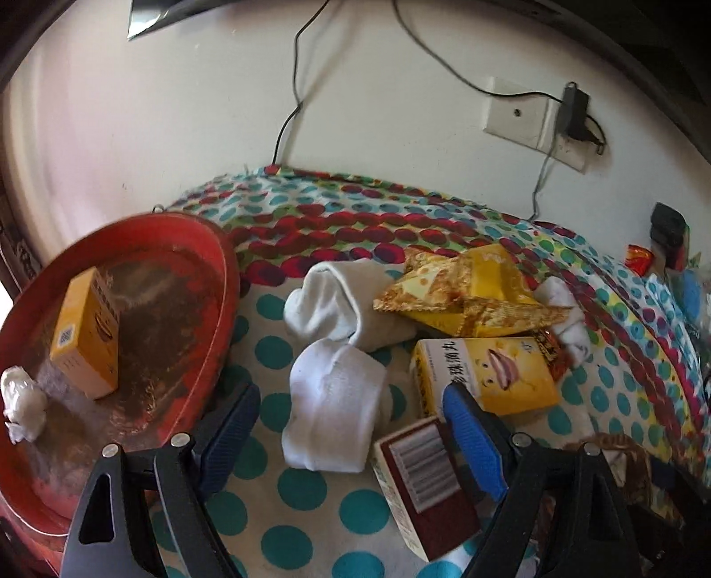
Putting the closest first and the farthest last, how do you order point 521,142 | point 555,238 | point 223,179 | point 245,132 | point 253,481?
point 253,481, point 521,142, point 555,238, point 245,132, point 223,179

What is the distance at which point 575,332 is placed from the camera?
160mm

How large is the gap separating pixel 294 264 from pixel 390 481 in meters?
0.19

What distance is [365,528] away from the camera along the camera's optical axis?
9.9 centimetres

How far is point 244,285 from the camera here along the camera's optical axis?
0.671ft

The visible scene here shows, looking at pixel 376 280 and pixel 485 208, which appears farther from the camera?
pixel 485 208

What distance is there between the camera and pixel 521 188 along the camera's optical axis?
316 millimetres

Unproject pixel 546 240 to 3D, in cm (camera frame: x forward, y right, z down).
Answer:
(30.1, 27.4, -9.2)

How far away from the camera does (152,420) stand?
12.3 centimetres

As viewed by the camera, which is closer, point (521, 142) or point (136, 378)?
point (136, 378)

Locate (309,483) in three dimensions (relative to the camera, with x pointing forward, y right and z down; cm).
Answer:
(11.4, -2.0, 8.8)

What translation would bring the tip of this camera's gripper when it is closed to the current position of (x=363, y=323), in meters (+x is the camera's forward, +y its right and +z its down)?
(0.010, 0.007, -0.026)

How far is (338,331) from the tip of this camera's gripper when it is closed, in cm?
2.6

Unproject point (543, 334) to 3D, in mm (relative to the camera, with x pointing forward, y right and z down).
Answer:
(163, 141, 20)

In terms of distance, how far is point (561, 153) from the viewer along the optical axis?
250 millimetres

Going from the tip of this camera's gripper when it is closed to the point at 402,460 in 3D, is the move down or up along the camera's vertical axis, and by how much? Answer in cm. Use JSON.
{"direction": "down", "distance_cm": 2.3}

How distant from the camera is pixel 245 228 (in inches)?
10.40

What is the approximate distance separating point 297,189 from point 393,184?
13.6 centimetres

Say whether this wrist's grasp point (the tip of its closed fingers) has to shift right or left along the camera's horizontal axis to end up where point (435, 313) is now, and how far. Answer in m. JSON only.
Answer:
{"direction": "right", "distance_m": 0.048}

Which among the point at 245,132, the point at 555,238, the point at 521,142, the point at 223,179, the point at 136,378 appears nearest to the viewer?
the point at 136,378

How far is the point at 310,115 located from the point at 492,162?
26.4 centimetres

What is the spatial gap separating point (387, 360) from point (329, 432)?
0.08 metres

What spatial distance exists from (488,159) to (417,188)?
0.381 ft

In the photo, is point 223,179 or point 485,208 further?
point 223,179

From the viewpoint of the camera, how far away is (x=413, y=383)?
6.07 inches

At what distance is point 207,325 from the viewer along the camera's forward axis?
6.98 inches

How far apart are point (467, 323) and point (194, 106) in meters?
0.51
